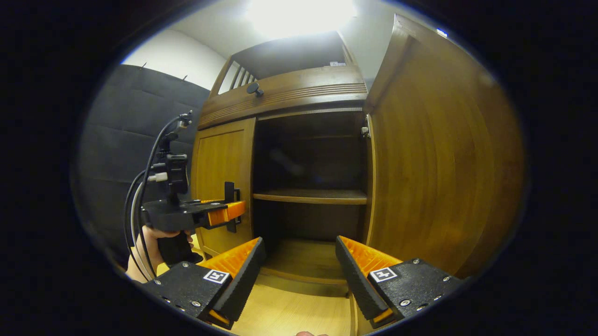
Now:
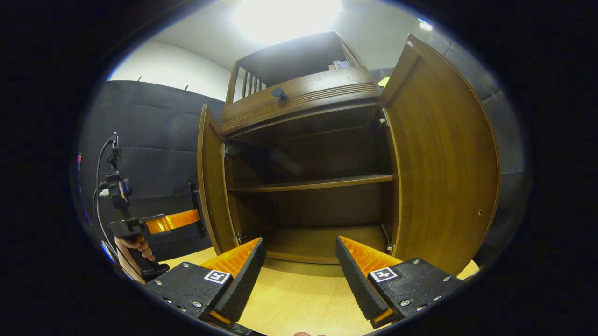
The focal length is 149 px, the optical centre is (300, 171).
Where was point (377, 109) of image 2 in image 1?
[363, 116]
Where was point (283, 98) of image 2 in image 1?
[259, 95]
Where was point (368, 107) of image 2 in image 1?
[353, 112]
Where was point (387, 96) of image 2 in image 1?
[372, 99]
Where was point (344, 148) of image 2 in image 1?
[326, 155]
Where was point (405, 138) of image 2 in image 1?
[385, 153]
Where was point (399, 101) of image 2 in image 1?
[384, 107]
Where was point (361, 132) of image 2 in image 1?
[347, 140]
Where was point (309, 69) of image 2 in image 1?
[305, 68]
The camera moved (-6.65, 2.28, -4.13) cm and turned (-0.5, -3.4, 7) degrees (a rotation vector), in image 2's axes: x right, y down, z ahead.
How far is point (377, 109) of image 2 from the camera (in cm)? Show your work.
Same point in image 1: (363, 116)
Lens distortion: too large to triangulate
Depth by eye: about 33.8 cm
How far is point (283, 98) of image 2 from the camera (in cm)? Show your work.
Same point in image 1: (259, 95)
Lens distortion: too large to triangulate
Depth by eye: about 39.6 cm
